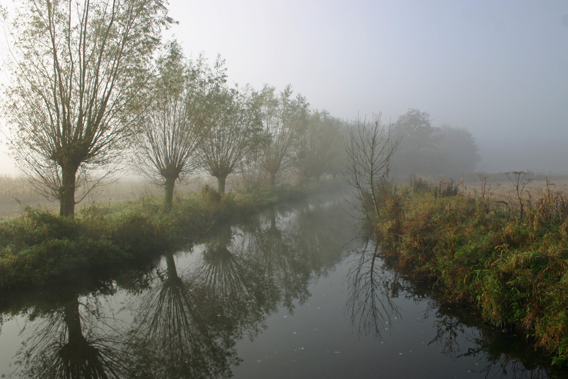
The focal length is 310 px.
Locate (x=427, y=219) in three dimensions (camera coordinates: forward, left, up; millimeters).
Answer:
(9058, -4169, -865)

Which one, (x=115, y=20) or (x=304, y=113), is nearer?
(x=115, y=20)

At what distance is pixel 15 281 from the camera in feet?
20.2

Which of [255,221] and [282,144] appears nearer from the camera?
[255,221]

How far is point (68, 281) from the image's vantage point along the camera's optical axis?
6830mm

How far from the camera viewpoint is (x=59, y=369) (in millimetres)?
3969

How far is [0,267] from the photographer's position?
19.9 ft

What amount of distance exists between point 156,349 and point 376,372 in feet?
9.84

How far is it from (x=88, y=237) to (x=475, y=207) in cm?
1075

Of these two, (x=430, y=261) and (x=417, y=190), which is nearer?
(x=430, y=261)

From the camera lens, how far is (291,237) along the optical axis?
507 inches

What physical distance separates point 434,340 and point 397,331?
0.55 m

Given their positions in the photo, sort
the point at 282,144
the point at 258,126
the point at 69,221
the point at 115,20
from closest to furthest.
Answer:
the point at 69,221, the point at 115,20, the point at 258,126, the point at 282,144

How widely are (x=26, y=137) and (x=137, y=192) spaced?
14857 millimetres

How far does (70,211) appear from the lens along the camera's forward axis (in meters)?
8.86

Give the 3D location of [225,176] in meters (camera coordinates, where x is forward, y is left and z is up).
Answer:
(19.23, 3.59, 0.78)

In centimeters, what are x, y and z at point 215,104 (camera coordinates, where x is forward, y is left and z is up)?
(1609, 353, 440)

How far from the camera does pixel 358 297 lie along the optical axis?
659cm

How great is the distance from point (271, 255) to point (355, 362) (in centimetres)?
594

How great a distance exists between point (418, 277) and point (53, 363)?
695 cm

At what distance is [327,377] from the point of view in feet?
12.6

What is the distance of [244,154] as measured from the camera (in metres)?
19.9

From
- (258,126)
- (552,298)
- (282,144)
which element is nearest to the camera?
(552,298)
